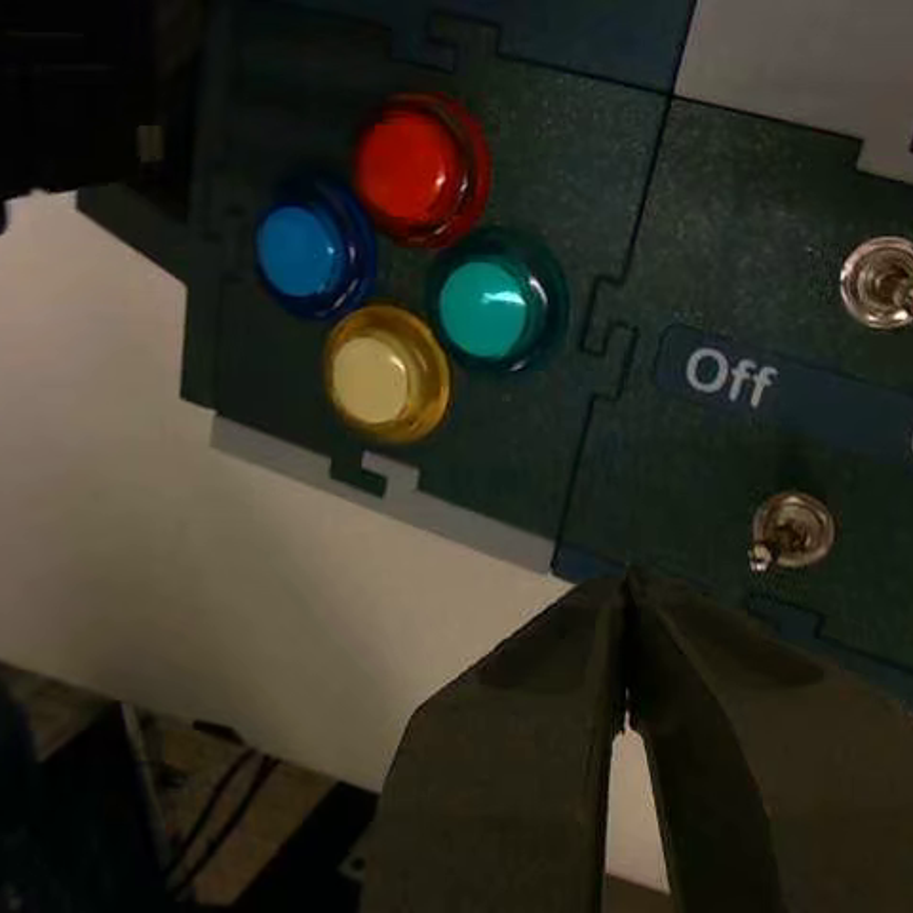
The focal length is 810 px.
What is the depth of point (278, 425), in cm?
20.9
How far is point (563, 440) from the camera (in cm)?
18.6
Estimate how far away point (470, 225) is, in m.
0.18
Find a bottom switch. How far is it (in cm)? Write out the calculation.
Pixel: (794, 531)
Edges: (752, 533), (835, 533)
Size in pixels = 835 − 752 = 83 px
Actual size ≈ 1.7 cm
Distance from the camera = focal length × actual size ÷ size in pixels = 810 × 1.7 ÷ 83 = 16.6 cm
